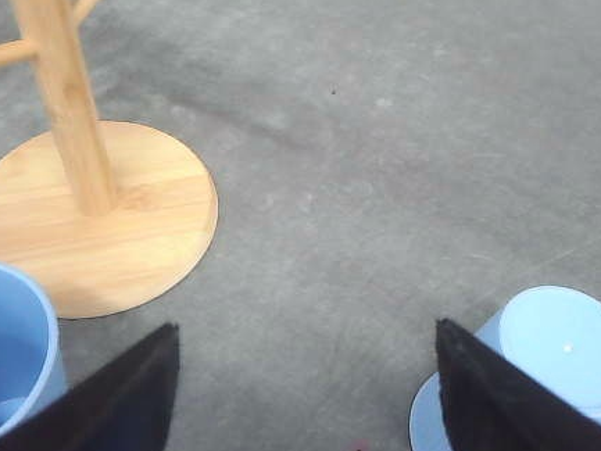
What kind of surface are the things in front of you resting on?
They are on a plain grey surface that looks like concrete.
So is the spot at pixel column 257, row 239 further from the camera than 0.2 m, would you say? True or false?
True
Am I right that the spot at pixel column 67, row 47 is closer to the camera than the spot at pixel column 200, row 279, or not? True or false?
True
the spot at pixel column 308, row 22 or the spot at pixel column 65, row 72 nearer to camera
The spot at pixel column 65, row 72
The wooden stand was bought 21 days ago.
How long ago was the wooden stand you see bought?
21 days ago
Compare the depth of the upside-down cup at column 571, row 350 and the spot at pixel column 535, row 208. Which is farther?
The spot at pixel column 535, row 208
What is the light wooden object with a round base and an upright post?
It is a wooden stand.
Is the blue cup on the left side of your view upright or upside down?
Upright
